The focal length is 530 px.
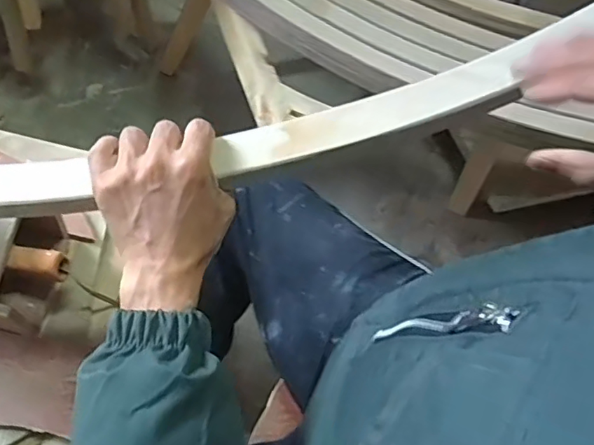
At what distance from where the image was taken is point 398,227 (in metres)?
1.25

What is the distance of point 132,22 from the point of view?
4.097 feet

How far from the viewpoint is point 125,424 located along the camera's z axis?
30.5cm

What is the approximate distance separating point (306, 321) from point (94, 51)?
995 mm

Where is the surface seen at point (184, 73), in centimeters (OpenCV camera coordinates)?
(-28.1, -37.2, 127.2)

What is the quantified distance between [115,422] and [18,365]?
33.6 centimetres

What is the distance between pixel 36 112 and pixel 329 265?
883 millimetres

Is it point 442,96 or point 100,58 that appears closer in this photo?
point 442,96

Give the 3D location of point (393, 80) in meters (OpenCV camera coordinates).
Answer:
(0.143, -0.224, 0.859)

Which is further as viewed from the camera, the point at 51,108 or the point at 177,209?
the point at 51,108

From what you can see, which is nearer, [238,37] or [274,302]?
[274,302]

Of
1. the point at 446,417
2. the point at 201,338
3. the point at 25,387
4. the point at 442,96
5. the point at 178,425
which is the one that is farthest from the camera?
the point at 25,387

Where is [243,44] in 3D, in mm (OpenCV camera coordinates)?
(-94, -306, 889)

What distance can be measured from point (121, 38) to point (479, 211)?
3.112ft

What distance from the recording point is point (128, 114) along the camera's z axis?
119.3cm

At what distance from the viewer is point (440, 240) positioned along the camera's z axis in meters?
1.27

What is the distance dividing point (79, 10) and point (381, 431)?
1323 millimetres

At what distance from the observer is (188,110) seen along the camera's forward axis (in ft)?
4.12

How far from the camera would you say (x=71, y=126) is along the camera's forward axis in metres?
1.15

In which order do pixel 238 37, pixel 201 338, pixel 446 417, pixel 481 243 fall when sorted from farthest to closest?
pixel 481 243 → pixel 238 37 → pixel 201 338 → pixel 446 417

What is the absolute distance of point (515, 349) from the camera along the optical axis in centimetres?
18.9

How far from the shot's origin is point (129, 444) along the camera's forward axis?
0.30 metres

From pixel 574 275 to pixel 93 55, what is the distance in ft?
4.26
